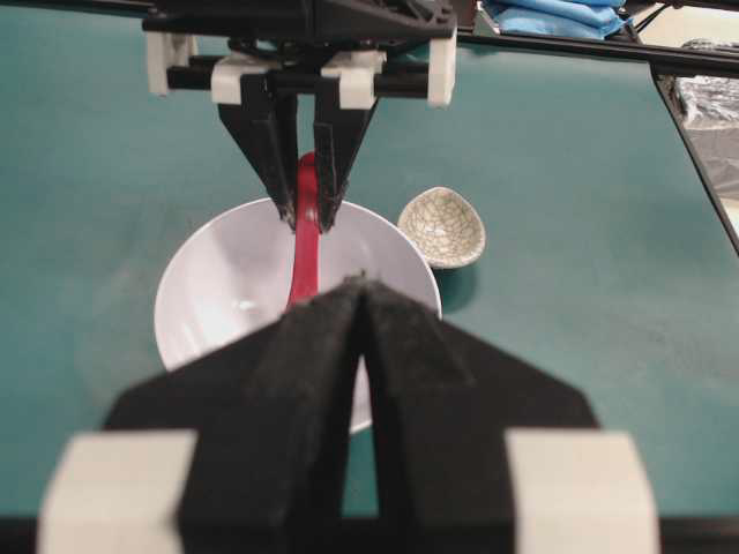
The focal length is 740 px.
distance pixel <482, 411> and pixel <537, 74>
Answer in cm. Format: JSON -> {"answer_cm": 68.6}
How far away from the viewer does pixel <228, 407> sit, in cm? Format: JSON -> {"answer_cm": 6.3}
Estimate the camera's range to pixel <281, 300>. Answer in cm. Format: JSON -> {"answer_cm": 44.0}
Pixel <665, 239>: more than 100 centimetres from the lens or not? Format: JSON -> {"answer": false}
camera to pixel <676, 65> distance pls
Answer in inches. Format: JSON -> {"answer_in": 29.4}
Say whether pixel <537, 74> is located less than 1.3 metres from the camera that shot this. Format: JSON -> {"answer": true}
